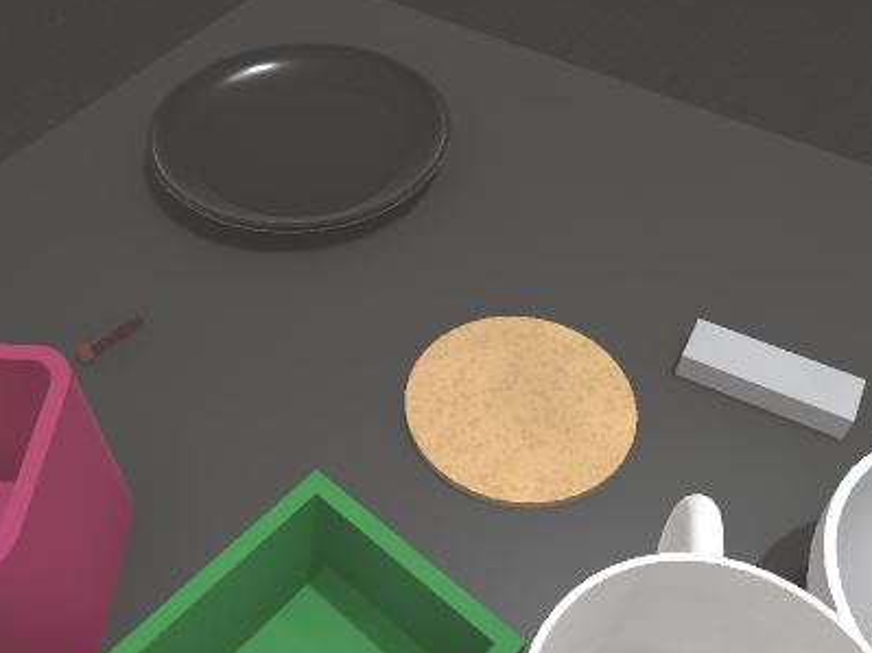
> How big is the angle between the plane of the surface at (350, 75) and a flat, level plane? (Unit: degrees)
approx. 28 degrees
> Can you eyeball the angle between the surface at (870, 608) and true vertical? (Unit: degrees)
approx. 57 degrees
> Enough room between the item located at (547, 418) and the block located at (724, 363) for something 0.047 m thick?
no
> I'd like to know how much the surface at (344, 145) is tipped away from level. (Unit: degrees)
approx. 0 degrees
